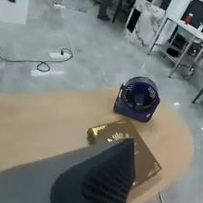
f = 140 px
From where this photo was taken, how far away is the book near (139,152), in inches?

The book near (139,152) has a depth from the camera of 18.3 inches.

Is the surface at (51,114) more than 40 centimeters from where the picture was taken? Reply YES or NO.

YES

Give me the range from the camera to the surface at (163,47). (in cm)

The range from the camera to the surface at (163,47) is 210.9 centimeters.

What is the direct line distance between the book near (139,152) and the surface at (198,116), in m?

The estimated distance from the surface at (198,116) to the book near (139,152) is 1.390 meters.

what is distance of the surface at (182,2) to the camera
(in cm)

The z-distance from the camera to the surface at (182,2) is 170.1 centimeters.

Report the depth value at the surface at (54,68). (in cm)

Relative to the camera, the surface at (54,68) sits at a depth of 143.9 centimeters.

